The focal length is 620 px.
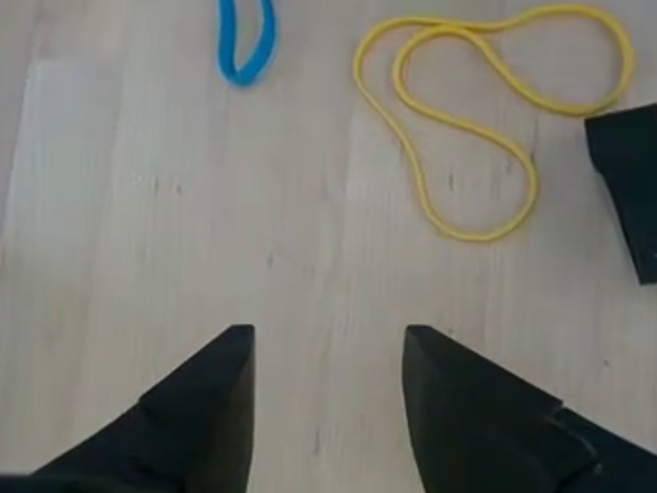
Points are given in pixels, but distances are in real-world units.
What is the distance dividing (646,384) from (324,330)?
0.094 m

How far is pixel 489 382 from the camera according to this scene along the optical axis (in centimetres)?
8.4

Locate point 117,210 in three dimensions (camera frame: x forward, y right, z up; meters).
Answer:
(0.230, -0.081, 0.014)

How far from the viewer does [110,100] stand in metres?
0.238

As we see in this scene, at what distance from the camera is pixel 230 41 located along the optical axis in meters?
0.227

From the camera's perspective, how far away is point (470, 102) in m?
0.205

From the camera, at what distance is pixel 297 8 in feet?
0.738

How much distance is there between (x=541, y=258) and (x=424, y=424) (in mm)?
112

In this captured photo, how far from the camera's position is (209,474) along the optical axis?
0.215 ft

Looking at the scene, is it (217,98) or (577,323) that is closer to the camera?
(577,323)

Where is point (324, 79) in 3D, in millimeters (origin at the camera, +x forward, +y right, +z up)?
(218, -2, 59)

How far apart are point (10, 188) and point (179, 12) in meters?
0.099

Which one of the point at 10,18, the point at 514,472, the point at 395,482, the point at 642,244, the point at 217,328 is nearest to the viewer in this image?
the point at 514,472

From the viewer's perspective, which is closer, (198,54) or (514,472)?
(514,472)

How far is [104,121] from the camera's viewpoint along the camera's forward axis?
9.33 inches

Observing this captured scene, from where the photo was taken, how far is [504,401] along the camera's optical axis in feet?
0.256

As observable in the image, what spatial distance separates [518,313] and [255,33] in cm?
13.4
